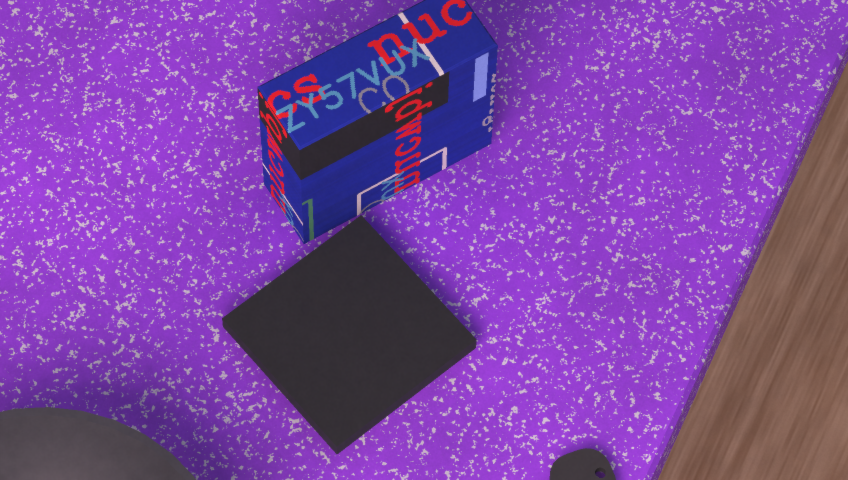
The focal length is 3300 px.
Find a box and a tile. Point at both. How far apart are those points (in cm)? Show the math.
Box: pixel (377, 114), depth ≈ 114.2 cm
Tile: pixel (349, 334), depth ≈ 117.5 cm
Gap in the image plane ≈ 7.8 cm
Depth gap = 117.5 − 114.2 = 3.3 cm
Straight-line distance = √(gap in the image plane² + depth gap²) = √(7.8² + 3.3²) = 8.5 cm
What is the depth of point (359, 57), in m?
1.15
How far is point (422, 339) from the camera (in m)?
1.17
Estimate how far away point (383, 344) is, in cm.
117.3
